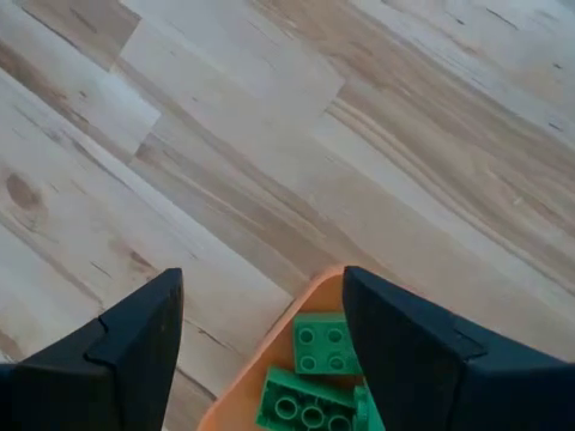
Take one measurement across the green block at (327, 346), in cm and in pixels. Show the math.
Physical span ≈ 3.5 cm
Opposite edges: (327, 313), (327, 374)
Apparent span = 374 - 313 = 61 px
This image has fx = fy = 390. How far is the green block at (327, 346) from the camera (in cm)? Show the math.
Distance = focal length * physical span / apparent span = 390 * 3.5 / 61 = 22.4 cm
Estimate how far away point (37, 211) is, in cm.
28.4
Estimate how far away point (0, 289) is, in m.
0.294
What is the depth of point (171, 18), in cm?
25.7
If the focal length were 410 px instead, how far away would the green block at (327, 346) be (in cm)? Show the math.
Distance = focal length * physical span / apparent span = 410 * 3.5 / 61 = 23.5 cm
